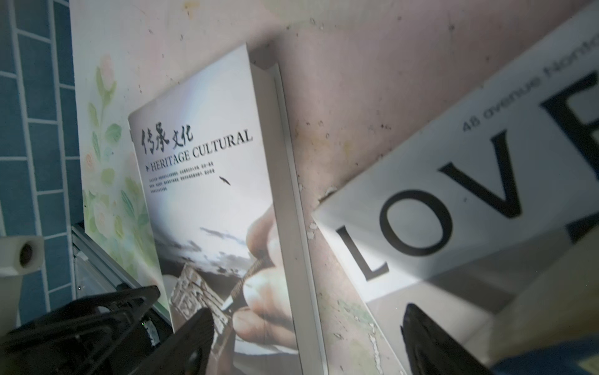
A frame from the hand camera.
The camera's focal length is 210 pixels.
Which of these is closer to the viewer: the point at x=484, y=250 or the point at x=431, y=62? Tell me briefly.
The point at x=484, y=250 is in front.

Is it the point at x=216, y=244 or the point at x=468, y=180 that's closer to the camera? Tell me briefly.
The point at x=468, y=180 is nearer.

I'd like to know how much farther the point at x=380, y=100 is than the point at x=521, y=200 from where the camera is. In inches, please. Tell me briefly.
Approximately 2.2 inches.

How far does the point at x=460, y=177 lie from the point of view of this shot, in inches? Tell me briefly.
3.9 inches, roughly.

